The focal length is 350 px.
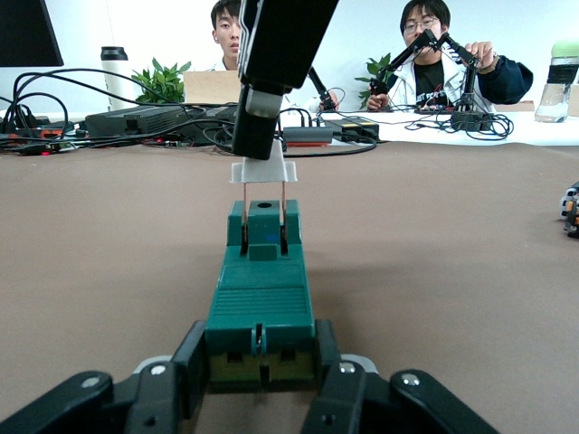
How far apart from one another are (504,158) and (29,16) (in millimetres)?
990

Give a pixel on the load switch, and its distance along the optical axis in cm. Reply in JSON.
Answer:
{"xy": [261, 299], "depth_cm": 15.1}

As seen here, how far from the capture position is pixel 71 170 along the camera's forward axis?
50.2cm

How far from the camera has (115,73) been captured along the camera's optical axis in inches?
35.04

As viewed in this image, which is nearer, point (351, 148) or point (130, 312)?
point (130, 312)

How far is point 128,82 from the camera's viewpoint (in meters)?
0.933

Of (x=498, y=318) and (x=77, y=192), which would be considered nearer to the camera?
(x=498, y=318)

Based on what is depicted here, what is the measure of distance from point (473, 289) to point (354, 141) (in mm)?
537

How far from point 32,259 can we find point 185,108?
0.592 m

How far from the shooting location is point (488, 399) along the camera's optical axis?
13.8cm

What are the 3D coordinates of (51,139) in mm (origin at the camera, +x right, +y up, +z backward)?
(-466, 157, -671)

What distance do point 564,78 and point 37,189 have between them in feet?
3.916

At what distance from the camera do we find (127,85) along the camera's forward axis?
0.923 metres

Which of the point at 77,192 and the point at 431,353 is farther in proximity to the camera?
the point at 77,192

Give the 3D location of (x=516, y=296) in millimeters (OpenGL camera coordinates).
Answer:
(130, -44, -201)

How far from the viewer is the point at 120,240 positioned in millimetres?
282

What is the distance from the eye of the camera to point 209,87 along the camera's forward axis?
1182 millimetres

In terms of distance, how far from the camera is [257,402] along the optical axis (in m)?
0.138
